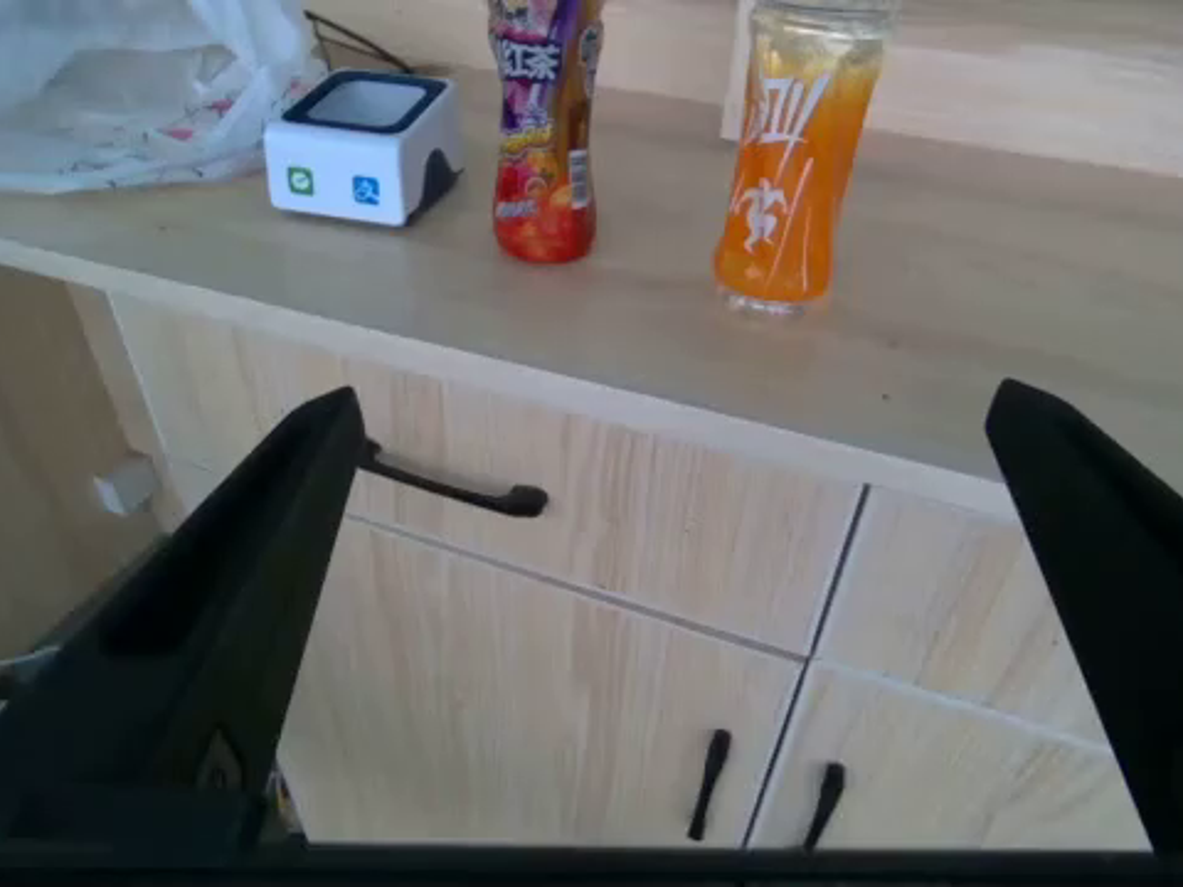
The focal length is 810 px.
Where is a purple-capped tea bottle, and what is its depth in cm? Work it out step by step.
Pixel: (540, 129)
Endpoints: (501, 133), (590, 133)
Size in pixels = 590 - 501 = 89 px
Physical size ≈ 5.0 cm
Distance from the camera = focal length × physical size / size in pixels = 810 × 5.0 / 89 = 45.5 cm
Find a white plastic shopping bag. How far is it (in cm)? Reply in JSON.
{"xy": [75, 99], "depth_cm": 68.9}
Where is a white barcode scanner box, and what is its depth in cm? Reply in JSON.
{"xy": [358, 146], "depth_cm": 50.2}
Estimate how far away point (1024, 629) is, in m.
0.415
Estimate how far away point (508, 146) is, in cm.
45.9
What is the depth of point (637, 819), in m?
0.666
